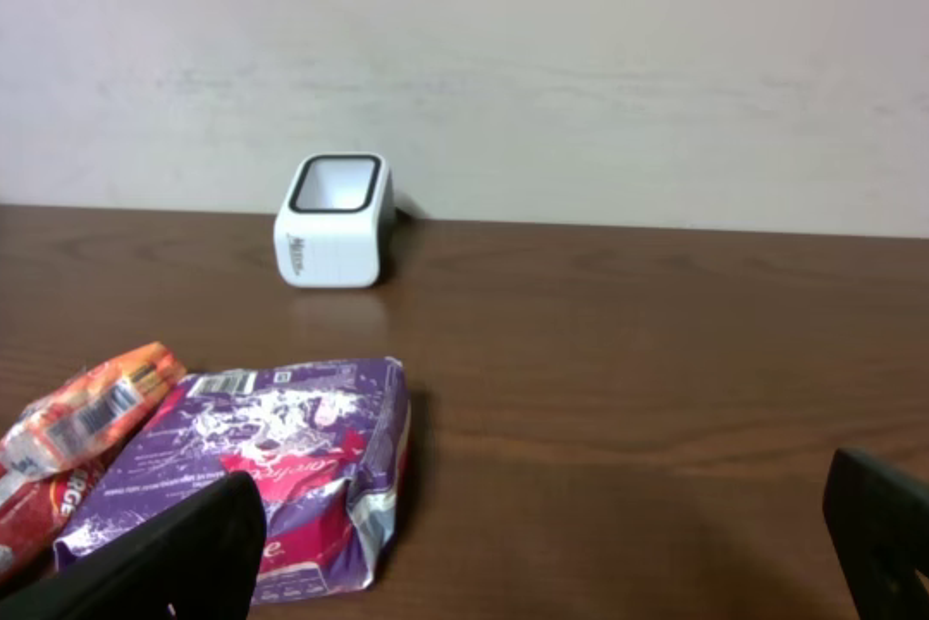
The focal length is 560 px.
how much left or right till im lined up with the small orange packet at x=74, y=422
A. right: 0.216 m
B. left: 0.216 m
B. left: 0.216 m
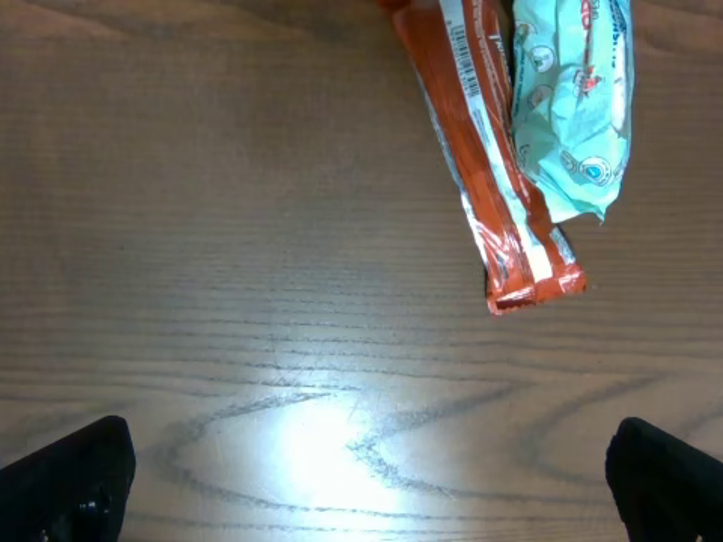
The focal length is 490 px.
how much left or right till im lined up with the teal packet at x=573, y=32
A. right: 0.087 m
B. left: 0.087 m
A. right: 0.087 m
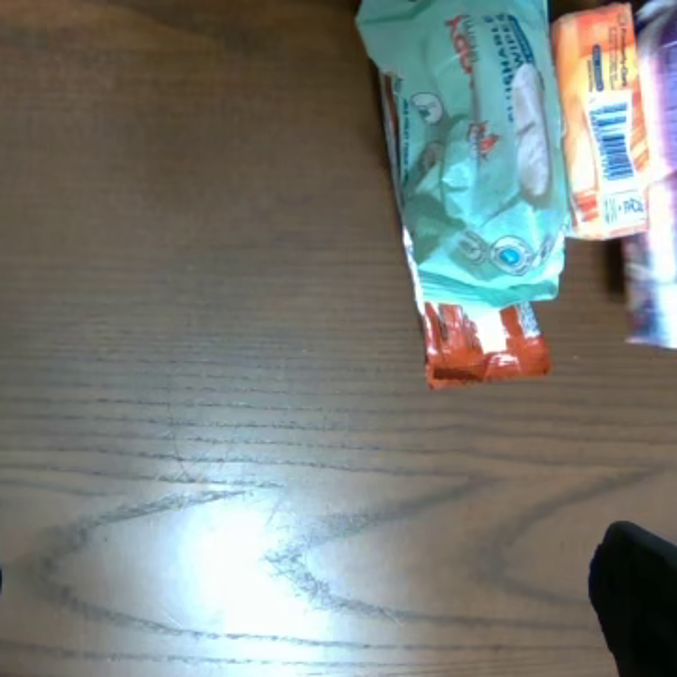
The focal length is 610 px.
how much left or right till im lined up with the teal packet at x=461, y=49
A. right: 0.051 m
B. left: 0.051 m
A. right: 0.051 m
